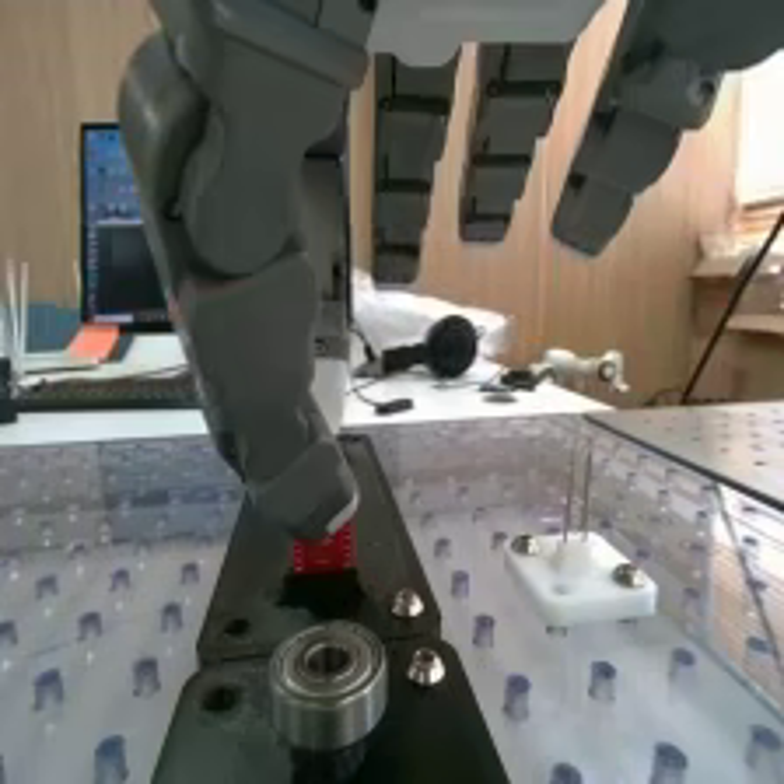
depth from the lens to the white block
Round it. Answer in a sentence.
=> The z-distance from the camera to the white block is 6 inches.
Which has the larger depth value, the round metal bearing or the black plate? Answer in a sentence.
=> Out of the round metal bearing and the black plate, the one further from the camera is the black plate.
